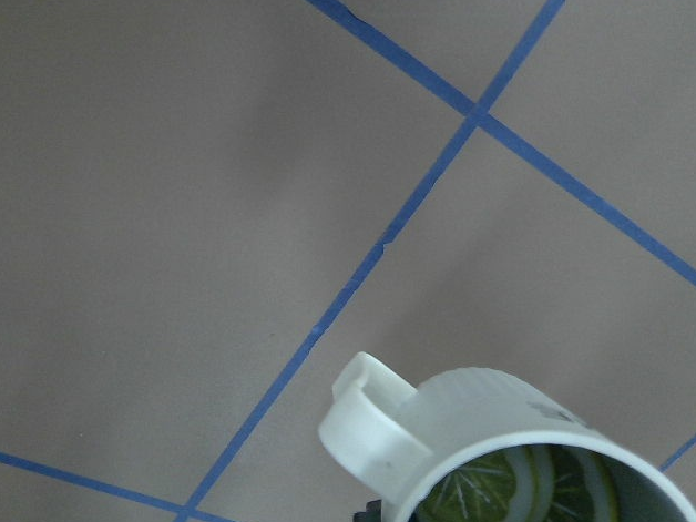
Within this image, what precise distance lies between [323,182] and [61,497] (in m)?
0.333

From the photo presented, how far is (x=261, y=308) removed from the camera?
1.191 ft

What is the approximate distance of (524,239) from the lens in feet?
1.213

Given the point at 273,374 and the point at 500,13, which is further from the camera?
the point at 273,374

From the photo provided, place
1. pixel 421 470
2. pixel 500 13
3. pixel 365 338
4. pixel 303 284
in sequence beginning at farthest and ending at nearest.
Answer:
pixel 365 338, pixel 303 284, pixel 500 13, pixel 421 470

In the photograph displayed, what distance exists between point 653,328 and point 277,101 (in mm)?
351

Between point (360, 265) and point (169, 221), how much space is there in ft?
0.425

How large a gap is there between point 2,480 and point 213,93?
342mm

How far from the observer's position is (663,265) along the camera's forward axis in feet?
1.304

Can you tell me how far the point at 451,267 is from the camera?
0.371 metres

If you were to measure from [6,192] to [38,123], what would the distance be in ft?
0.157

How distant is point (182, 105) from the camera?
29.9 cm

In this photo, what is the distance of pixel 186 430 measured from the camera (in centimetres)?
40.1

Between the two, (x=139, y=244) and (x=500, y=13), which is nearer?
(x=500, y=13)

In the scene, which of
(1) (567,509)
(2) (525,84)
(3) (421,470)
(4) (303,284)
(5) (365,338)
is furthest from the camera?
(5) (365,338)

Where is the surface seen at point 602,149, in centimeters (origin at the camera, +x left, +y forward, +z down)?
(-17.1, 34.7, -7.5)

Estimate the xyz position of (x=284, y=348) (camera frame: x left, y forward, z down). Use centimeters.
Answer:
(4.7, 38.1, 6.5)

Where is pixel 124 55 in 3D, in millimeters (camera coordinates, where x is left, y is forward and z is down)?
(123, 284, -113)

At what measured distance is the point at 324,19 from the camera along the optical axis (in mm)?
290

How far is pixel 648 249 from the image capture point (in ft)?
1.275

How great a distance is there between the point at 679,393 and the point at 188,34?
49.3 centimetres

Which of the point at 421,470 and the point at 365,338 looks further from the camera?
the point at 365,338

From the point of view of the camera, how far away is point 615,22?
0.312 m
